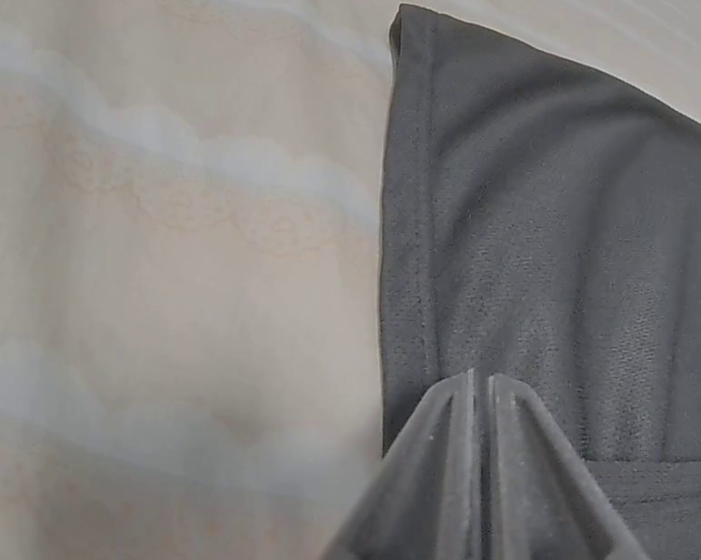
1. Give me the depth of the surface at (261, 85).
15.4 cm
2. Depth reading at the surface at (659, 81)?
26.8 cm
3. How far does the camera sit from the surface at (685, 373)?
14.5 cm
